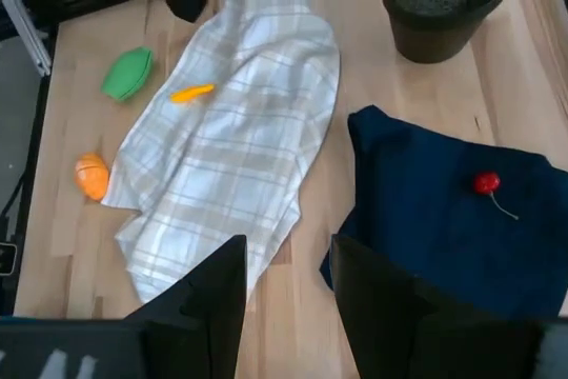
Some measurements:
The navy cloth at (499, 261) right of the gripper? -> yep
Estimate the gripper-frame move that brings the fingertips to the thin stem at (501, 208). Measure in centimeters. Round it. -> 22 centimeters to the right, then 8 centimeters down, then 21 centimeters forward
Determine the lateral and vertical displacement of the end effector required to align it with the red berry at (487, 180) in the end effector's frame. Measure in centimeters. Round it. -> 21 centimeters to the right, then 5 centimeters down
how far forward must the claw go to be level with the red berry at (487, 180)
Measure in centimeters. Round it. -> 21 centimeters
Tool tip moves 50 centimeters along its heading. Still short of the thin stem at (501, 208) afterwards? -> nope
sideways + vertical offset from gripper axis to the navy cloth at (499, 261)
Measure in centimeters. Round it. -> 21 centimeters to the right, then 12 centimeters down
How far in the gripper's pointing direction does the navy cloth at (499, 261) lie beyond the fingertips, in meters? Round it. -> 0.18 meters
